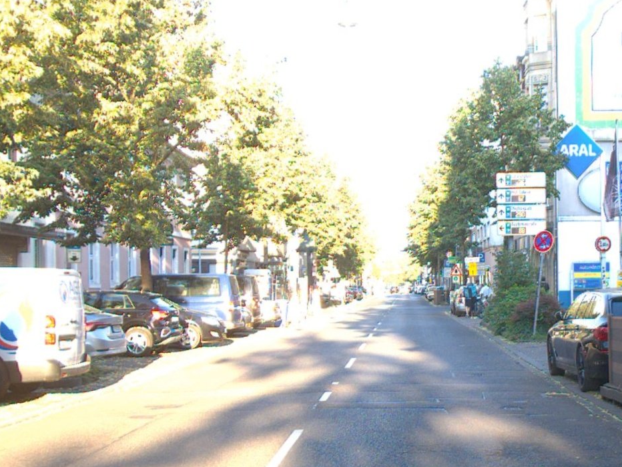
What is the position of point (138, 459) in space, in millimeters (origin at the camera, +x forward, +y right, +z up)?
(10304, -1609, -2024)

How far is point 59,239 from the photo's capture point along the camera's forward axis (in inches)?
1377

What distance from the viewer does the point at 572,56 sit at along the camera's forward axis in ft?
170

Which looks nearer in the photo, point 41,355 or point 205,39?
point 41,355

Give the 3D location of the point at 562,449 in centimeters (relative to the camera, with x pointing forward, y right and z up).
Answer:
(1021, 244, -199)

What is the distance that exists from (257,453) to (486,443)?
7.47ft

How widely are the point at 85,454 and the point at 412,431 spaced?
11.1 ft

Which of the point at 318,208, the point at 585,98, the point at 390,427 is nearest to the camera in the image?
the point at 390,427

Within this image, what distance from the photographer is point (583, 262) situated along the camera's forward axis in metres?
50.8

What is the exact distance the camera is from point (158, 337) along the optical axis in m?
26.4

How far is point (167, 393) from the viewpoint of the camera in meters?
17.5

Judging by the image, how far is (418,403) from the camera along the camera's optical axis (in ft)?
46.8

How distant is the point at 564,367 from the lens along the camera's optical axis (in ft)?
60.8

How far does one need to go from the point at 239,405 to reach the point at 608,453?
239 inches

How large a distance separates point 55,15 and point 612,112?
127 feet

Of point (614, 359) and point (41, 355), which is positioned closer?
point (614, 359)

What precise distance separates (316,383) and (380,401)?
3.22 m

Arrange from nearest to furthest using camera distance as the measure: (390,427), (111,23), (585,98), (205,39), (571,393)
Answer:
(390,427), (571,393), (111,23), (205,39), (585,98)

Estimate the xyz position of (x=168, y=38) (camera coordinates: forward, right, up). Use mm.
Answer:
(30299, -3828, 5028)

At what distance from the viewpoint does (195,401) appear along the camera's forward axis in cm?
1575

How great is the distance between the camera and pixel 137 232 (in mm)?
28978

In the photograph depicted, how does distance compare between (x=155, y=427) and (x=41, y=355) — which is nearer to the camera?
(x=155, y=427)

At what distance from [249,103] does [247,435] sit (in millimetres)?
17555
